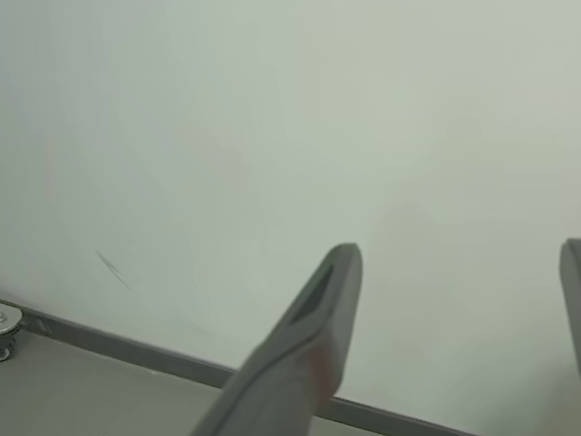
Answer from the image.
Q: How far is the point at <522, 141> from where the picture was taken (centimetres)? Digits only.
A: 33.9
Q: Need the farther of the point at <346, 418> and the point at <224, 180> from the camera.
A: point at <346, 418>
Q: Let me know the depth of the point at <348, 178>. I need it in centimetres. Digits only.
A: 42.9
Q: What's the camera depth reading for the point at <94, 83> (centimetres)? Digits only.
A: 50.7
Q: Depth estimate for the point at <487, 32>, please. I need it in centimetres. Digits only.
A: 31.6
